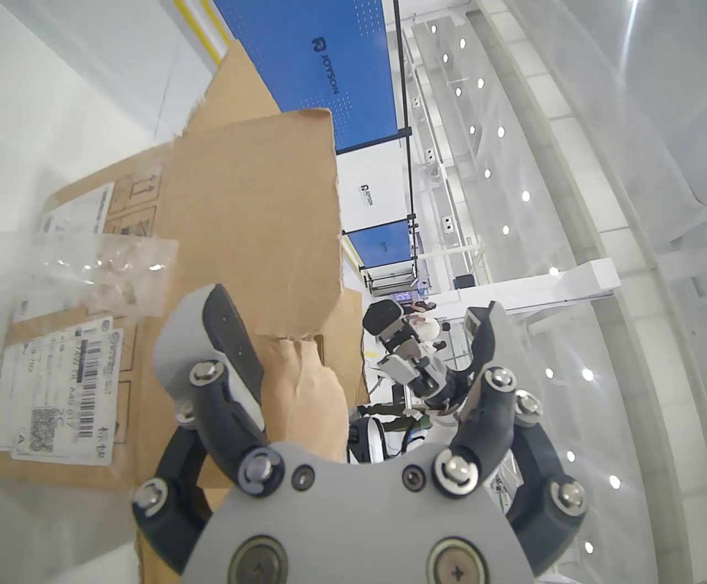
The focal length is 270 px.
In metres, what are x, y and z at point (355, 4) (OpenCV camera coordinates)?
(-0.028, -1.658, 1.412)

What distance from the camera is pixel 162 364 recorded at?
7.8 centimetres

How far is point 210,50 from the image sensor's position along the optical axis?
4.727ft

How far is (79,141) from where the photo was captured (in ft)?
0.84

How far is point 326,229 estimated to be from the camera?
15.6 cm

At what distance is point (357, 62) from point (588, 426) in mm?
6736

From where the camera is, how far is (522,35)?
5.18 m

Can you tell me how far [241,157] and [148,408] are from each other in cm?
16.1

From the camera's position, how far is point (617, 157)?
4075 millimetres

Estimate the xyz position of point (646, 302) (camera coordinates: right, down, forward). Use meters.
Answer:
(4.555, 0.165, 3.864)

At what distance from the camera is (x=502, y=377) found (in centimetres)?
8.1

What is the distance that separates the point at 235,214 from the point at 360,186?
288.1cm

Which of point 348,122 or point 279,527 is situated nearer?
point 279,527

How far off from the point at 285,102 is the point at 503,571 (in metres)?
2.47

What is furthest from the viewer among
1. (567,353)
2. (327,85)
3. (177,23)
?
(567,353)

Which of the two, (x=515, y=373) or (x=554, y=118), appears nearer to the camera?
(x=515, y=373)

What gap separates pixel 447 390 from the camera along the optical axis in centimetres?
32.4

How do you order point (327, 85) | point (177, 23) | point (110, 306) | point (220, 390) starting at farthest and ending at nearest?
1. point (327, 85)
2. point (177, 23)
3. point (110, 306)
4. point (220, 390)

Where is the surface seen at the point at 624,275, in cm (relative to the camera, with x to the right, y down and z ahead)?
(428.4, -27.2, 401.9)

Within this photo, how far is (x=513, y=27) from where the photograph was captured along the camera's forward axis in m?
5.25

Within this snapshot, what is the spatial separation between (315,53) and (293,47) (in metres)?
0.14

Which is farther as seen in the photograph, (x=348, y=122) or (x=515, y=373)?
(x=348, y=122)

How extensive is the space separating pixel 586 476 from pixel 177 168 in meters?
7.34
